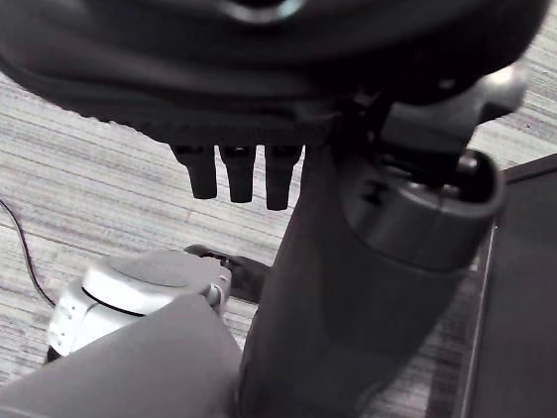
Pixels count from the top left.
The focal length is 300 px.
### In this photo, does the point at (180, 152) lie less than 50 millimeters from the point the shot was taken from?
no

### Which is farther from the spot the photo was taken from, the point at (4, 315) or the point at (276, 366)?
The point at (4, 315) is the farther one.

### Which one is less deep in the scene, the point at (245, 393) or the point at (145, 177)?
Pretty sure it's the point at (245, 393).

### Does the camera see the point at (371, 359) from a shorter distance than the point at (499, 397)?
yes

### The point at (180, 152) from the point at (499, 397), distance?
~376 millimeters

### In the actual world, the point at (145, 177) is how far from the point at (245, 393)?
Looks like 513 millimeters.

